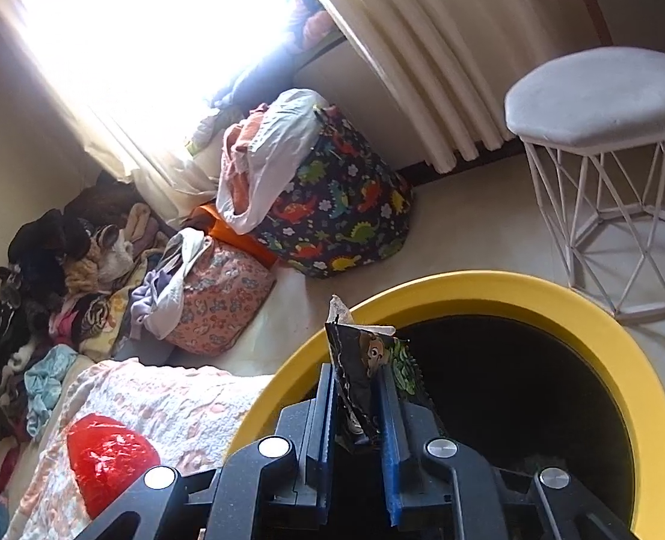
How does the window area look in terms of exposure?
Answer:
It is badly overexposed, with bright daylight washing it out to white.
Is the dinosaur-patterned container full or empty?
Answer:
It is full, with cloth items piled up to its top.
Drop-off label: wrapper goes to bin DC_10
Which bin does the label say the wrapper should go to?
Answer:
The label says the wrapper should go to bin DC_10.
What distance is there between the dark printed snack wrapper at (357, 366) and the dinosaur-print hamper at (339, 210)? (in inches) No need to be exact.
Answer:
40
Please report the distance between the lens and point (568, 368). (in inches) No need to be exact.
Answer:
6
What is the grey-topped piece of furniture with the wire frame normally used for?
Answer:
It looks like a stool, which is normally used for sitting on.
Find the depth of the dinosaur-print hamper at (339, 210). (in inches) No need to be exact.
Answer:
43
